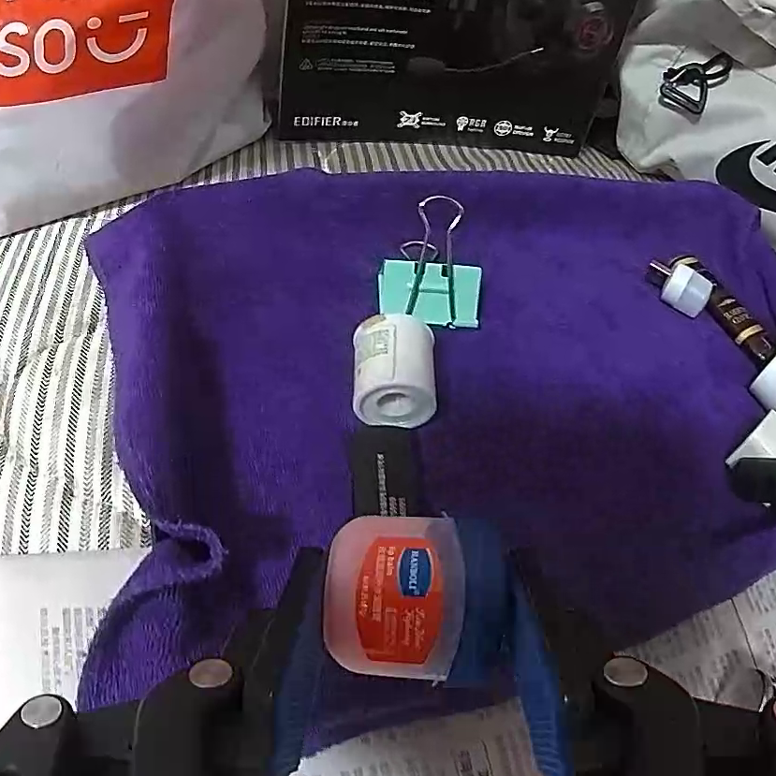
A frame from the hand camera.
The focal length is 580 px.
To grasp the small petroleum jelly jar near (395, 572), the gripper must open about 2.7 cm.
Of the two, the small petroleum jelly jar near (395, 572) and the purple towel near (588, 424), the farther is the purple towel.
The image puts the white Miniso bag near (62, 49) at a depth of 16.3 cm.
